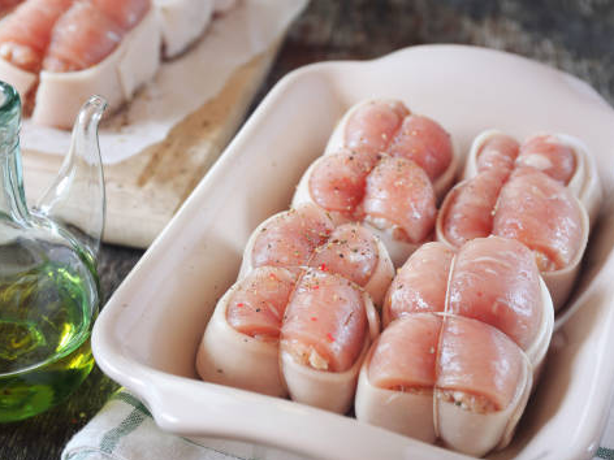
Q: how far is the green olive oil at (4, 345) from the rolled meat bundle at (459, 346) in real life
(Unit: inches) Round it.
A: about 8 inches
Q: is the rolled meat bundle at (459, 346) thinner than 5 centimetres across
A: nope
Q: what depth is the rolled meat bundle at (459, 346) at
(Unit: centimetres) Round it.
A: about 55 centimetres
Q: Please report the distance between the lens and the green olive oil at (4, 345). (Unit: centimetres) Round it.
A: about 59 centimetres
